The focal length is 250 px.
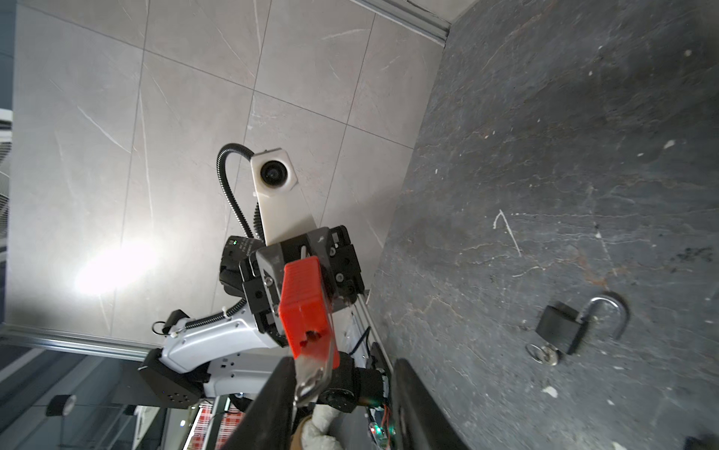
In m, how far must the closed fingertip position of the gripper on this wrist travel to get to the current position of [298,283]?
0.046

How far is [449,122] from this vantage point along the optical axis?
20.29 inches

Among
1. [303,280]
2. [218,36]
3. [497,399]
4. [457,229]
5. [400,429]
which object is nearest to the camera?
[400,429]

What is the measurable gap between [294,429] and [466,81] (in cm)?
58.2

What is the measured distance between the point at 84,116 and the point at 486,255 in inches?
35.31

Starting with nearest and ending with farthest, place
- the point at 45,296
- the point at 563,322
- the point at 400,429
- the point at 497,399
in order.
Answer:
1. the point at 400,429
2. the point at 563,322
3. the point at 497,399
4. the point at 45,296

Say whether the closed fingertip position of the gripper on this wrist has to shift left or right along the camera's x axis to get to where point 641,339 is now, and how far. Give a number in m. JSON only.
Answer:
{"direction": "right", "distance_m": 0.223}

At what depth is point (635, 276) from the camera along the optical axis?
0.649 ft

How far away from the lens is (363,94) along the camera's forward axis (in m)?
0.689

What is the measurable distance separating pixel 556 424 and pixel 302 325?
26.8 centimetres

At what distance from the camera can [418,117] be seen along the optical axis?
28.56 inches

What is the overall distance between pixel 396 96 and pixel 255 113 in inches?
15.19

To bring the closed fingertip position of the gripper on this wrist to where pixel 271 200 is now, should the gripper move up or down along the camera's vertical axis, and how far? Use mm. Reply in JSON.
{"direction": "up", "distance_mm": 70}

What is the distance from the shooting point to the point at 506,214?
327 mm

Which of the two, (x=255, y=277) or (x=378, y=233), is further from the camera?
(x=378, y=233)

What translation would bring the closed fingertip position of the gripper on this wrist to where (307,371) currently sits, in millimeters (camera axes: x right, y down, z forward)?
(-14, 5, 8)

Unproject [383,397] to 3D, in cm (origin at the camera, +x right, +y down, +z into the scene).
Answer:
(7.7, 31.1, 48.4)

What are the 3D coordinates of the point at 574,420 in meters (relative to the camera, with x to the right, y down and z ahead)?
(0.197, 0.155, 0.213)

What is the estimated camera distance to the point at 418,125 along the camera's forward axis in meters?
0.731

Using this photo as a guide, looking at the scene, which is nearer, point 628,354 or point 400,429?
point 400,429

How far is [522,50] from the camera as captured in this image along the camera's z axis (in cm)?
36.5

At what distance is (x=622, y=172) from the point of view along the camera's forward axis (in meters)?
0.221

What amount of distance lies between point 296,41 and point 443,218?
1.814ft

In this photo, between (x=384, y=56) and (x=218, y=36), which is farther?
(x=384, y=56)

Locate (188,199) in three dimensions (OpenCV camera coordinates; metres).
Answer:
(-0.415, -0.064, 0.672)

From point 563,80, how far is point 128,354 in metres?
1.083

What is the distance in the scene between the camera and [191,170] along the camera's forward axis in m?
0.658
